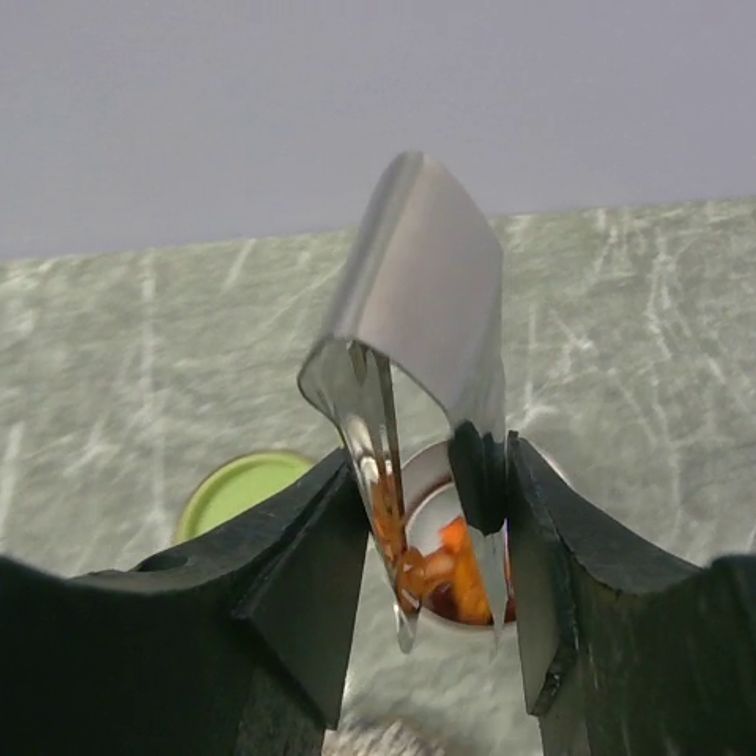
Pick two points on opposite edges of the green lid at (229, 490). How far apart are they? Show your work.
Actual span: about 8.3 cm
Endpoints: (182, 518), (294, 453)
Apparent span = sqrt((294 - 182)^2 + (518 - 453)^2) = 129 px
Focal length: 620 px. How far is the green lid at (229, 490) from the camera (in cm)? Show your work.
Depth = focal length * actual span / apparent span = 620 * 8.3 / 129 = 39.9 cm
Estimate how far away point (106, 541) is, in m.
0.415
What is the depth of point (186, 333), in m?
0.499
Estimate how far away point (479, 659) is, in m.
0.370
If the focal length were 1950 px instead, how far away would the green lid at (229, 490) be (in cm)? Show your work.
Depth = focal length * actual span / apparent span = 1950 * 8.3 / 129 = 125.5 cm
